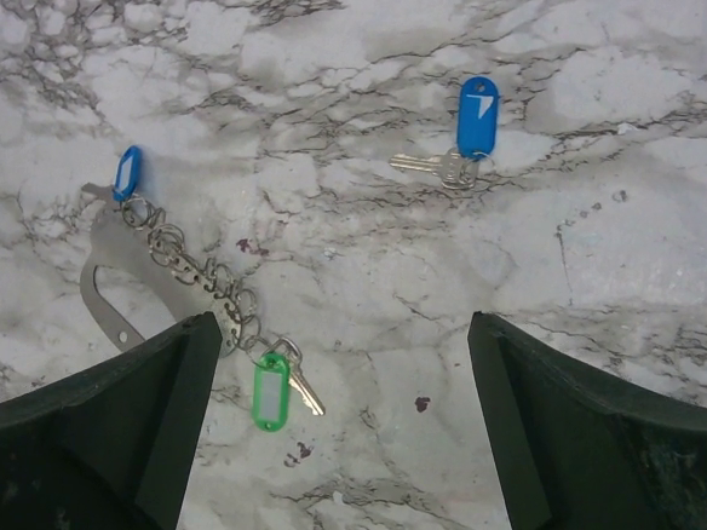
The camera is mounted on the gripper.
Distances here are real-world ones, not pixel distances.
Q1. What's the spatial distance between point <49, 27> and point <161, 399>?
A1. Roughly 422 millimetres.

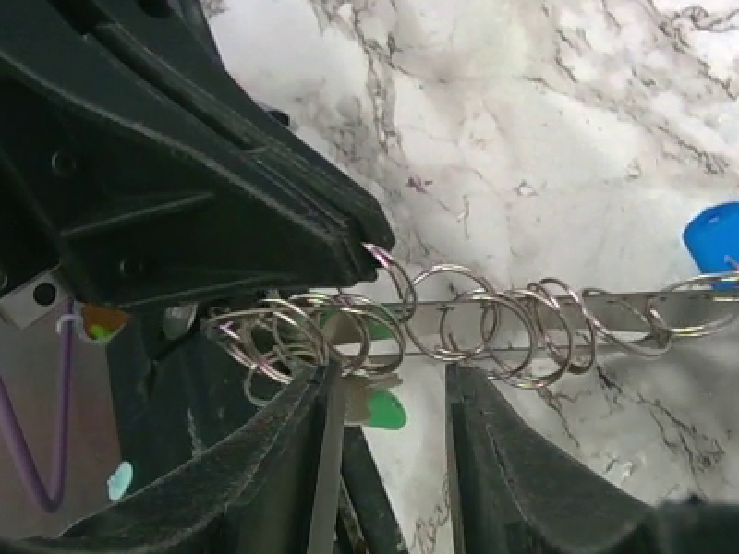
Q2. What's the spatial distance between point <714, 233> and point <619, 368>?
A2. Roughly 55 millimetres.

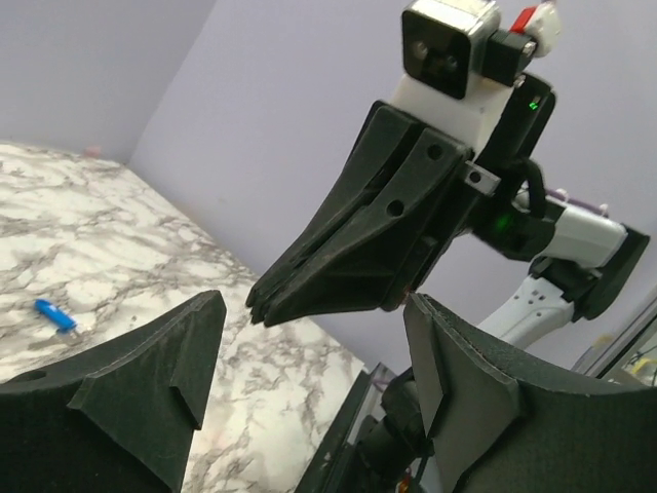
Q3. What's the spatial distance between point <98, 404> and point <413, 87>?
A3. Roughly 204 millimetres.

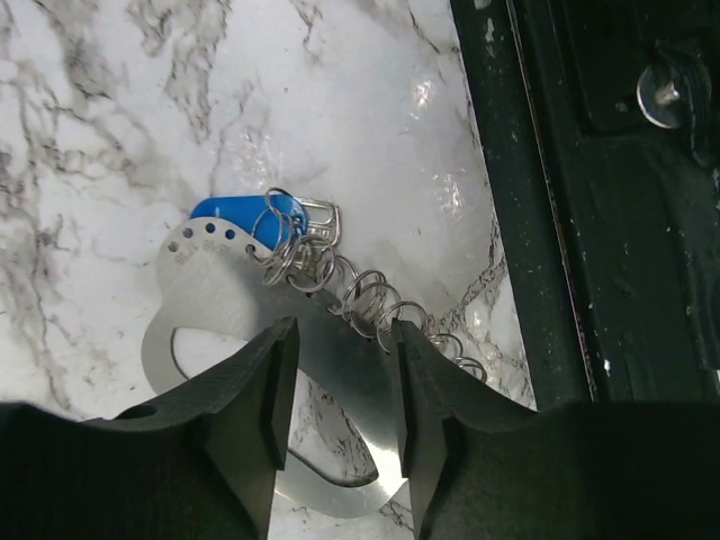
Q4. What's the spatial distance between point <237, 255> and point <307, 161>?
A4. Roughly 49 millimetres.

